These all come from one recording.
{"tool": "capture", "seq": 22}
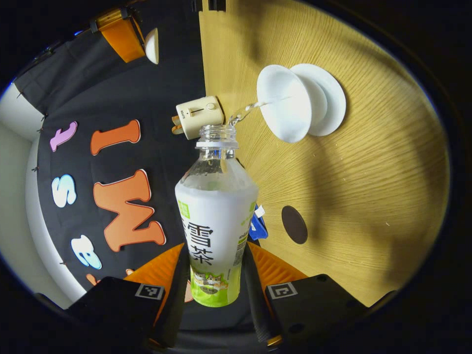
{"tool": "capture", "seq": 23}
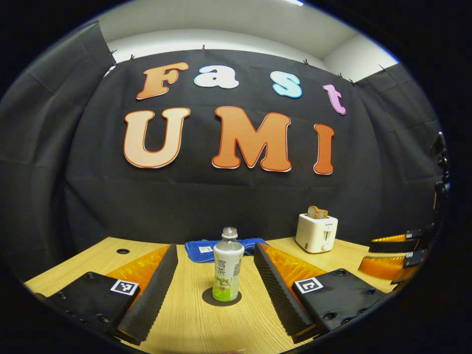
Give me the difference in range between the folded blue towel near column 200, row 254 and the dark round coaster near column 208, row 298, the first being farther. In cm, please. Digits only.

20.5

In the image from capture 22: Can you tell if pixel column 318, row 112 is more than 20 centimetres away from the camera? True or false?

false

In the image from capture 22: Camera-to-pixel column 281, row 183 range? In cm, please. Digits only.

29.2

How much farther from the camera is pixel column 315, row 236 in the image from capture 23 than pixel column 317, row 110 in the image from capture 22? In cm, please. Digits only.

42.5

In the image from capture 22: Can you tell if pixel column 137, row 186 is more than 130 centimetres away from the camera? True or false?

false

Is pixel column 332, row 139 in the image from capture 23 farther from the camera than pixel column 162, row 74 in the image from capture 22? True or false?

true

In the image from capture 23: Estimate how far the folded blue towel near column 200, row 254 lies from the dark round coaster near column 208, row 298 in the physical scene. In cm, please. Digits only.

21.4

